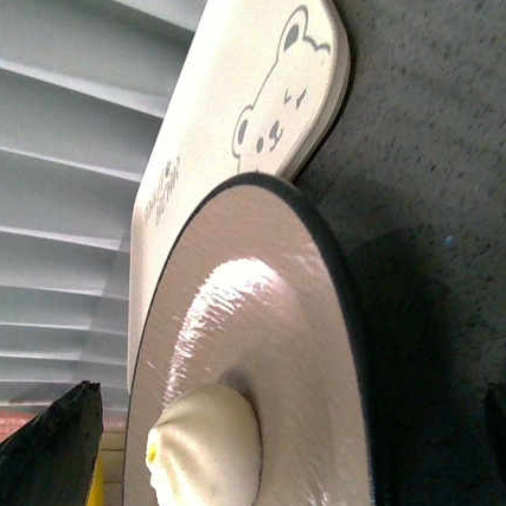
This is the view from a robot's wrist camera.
Q: lateral offset of the plate near 255,313 from the end effector's fingertips. (in cm) Number only. Use signs: + is right. -0.3
How far is the plate near 255,313 beyond where the jaws currently end, along the gripper axis in cm? Number only. 9.3
